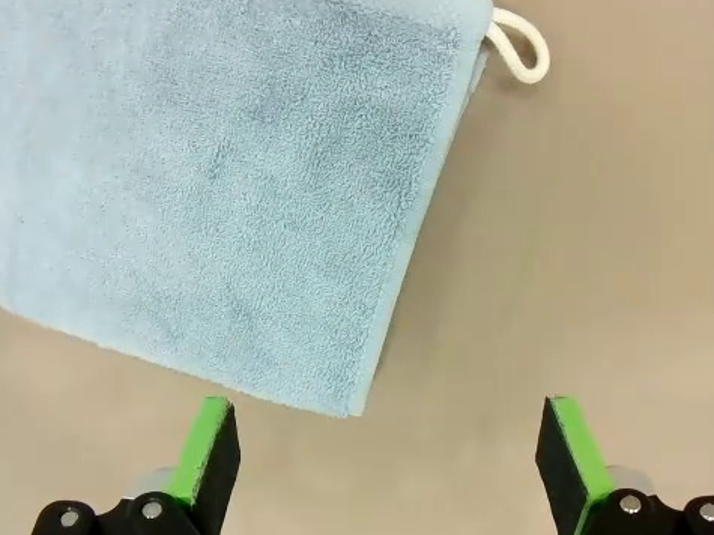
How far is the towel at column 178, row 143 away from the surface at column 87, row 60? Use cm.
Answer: 5.4
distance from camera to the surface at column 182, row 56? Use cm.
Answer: 19.4
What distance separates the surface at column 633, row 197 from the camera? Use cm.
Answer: 20.6
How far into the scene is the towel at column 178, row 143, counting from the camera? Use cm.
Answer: 20.6
